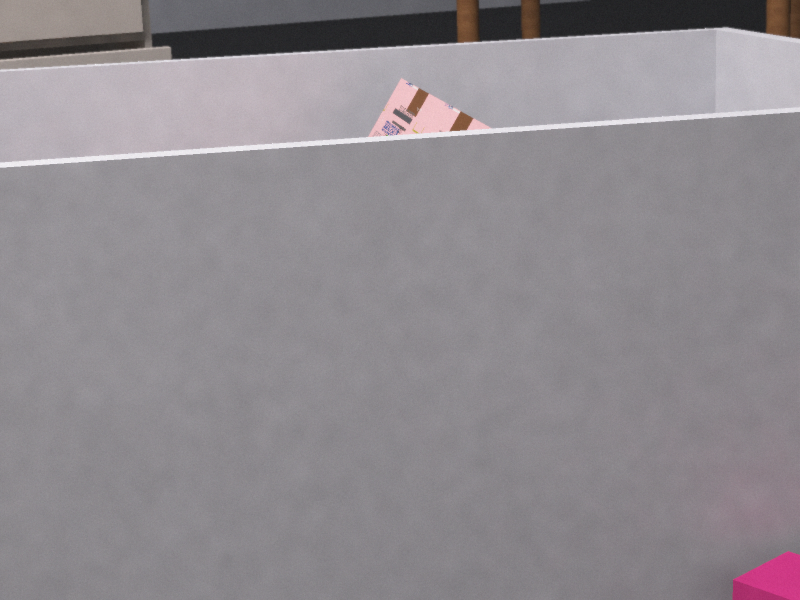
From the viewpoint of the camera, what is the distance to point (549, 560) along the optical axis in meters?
0.624

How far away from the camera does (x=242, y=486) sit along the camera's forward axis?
589 millimetres

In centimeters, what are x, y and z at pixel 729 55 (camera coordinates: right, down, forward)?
(21.0, -15.6, 97.6)

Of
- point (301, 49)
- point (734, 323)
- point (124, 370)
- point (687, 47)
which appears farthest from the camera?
point (301, 49)

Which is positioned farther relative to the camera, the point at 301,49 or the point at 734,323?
the point at 301,49

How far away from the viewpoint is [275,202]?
0.566 m

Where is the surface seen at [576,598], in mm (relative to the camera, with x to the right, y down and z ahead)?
(73, 123, 630)

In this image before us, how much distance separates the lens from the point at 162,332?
1.866 feet

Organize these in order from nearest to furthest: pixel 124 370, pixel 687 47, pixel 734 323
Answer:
pixel 124 370 < pixel 734 323 < pixel 687 47

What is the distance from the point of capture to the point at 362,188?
571 mm

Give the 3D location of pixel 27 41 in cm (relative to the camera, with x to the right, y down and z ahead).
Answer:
(-43.7, -30.3, 179.3)

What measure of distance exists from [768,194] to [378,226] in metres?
0.158

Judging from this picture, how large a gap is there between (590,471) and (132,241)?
20.6 cm

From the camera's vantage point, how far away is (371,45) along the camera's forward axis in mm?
3608

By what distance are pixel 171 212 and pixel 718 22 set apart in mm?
3483

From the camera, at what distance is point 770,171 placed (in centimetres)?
60.3

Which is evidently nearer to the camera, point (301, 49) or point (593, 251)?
point (593, 251)

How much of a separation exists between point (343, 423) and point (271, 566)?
6.4 centimetres

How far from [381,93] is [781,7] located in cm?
98.2

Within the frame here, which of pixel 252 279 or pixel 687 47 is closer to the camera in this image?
pixel 252 279

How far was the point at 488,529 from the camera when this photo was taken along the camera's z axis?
2.017 feet

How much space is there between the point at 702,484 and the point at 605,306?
0.090m

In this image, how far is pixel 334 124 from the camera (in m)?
0.956
